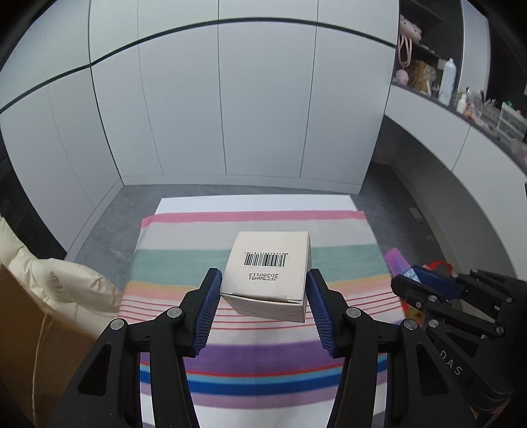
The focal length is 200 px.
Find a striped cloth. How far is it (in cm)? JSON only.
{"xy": [273, 369], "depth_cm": 25.2}
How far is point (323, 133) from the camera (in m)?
1.013
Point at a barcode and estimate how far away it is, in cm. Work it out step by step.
Position in the image: (253, 259)
Edge pixels: (245, 259), (285, 260)
Size in pixels = sqrt((285 - 245)^2 + (260 - 259)^2) = 40 px
Real size ≈ 2.5 cm
Depth = focal length * real size / size in pixels = 200 * 2.5 / 40 = 12.5 cm
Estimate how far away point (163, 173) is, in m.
1.261
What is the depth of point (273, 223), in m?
0.465
